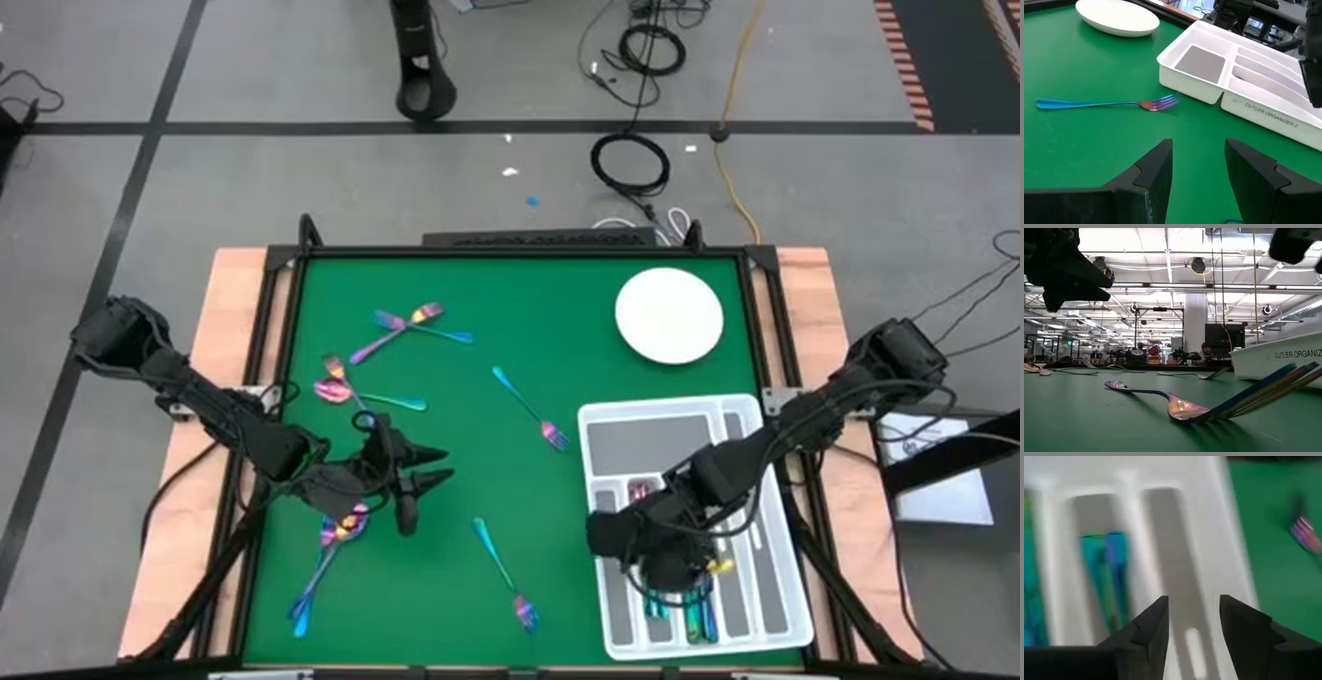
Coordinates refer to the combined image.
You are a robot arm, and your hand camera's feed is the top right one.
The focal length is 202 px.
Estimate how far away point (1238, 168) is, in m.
0.085
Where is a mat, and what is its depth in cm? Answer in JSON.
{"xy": [1197, 149], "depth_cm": 28.6}
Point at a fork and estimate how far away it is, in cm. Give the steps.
Position in the image: (1105, 104)
Edge pixels: (1037, 107), (1178, 102)
Apparent span = √((1178 − 1037)² + (107 − 102)²) = 141 px
Actual span ≈ 20.0 cm
Distance from the camera = focal length × actual span / apparent span = 202 × 20.0 / 141 = 28.7 cm
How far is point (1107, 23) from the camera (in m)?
0.494
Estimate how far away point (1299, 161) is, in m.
0.326
